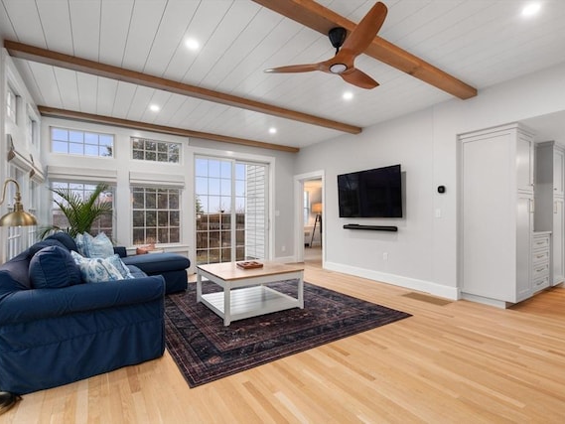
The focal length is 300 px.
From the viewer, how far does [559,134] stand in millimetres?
3833

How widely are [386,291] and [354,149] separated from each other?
8.59 ft

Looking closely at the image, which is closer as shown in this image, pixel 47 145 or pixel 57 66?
pixel 57 66

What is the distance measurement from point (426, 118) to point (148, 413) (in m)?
4.55

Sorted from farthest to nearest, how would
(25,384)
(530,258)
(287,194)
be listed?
(287,194) > (530,258) > (25,384)

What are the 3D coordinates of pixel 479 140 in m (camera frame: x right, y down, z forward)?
(2.53, -0.92, 3.72)

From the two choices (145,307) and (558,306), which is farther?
(558,306)

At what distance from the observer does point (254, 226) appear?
684 centimetres

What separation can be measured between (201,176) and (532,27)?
522cm

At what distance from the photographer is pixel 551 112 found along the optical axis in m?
3.02

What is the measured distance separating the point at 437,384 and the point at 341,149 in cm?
454

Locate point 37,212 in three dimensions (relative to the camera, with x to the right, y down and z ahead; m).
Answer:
(-3.53, 0.01, 4.48)

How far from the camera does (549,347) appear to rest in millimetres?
2474

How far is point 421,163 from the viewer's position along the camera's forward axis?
434 centimetres

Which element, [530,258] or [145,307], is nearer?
[145,307]

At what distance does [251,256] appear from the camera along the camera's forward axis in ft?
22.6

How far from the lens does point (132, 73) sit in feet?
10.6

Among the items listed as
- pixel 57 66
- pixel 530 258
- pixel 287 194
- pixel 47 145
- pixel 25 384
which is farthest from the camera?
pixel 287 194

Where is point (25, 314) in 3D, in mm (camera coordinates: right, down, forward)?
(-1607, 641, 1949)

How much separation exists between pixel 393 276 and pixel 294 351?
280cm

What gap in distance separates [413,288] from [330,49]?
11.5ft

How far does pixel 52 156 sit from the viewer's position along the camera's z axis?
465cm

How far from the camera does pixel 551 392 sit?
1.85 metres
